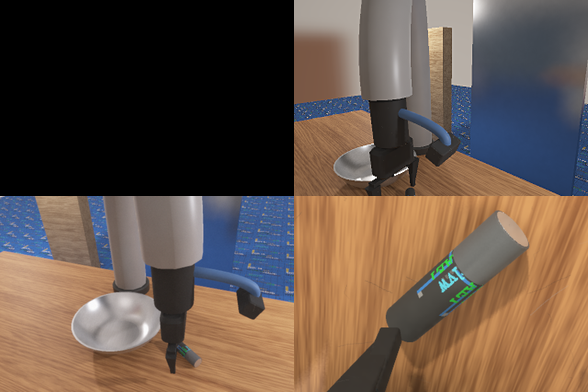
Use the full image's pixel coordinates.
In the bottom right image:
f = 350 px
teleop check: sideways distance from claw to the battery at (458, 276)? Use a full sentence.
The side offset from the fingertips to the battery at (458, 276) works out to 1.4 cm left.

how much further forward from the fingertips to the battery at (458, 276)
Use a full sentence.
Projected onto the approach axis, the distance from the fingertips to the battery at (458, 276) comes to 0.7 cm.

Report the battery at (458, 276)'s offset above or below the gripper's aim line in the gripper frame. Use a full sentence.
In the eye-in-hand camera, the up/down gap between the gripper's aim and the battery at (458, 276) is 2.1 cm up.

